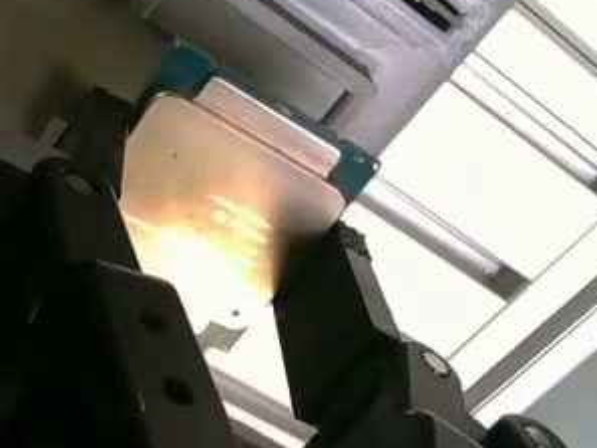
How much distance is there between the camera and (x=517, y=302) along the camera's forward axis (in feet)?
0.81

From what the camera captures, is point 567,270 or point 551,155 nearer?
point 551,155

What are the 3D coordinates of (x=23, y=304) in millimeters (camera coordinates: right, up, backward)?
(-35, -10, -97)

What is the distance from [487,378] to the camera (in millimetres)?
262

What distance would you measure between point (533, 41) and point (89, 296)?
0.15m

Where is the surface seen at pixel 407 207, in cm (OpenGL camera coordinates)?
(2.9, 0.4, -22.6)

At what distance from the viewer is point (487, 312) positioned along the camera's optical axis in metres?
0.25

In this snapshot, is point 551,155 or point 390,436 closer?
point 390,436

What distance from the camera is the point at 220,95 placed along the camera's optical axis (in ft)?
0.43

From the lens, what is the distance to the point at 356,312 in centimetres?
13.5

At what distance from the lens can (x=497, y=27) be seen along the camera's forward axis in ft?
0.66

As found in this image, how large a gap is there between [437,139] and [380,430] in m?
0.12

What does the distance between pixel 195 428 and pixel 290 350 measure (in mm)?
71

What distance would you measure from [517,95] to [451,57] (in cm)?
2.7

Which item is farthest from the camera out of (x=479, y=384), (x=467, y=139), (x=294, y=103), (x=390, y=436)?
(x=479, y=384)

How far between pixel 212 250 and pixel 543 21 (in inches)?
4.28

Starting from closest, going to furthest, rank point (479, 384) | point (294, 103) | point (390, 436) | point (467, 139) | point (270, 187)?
point (390, 436), point (270, 187), point (294, 103), point (467, 139), point (479, 384)

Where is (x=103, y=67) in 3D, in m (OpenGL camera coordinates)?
(-0.046, 0.037, -0.184)

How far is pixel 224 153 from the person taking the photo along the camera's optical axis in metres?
0.14

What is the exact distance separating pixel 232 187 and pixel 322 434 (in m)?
0.04

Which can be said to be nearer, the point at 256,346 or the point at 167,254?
the point at 167,254

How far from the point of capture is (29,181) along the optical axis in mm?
107

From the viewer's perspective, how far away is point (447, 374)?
0.12 meters
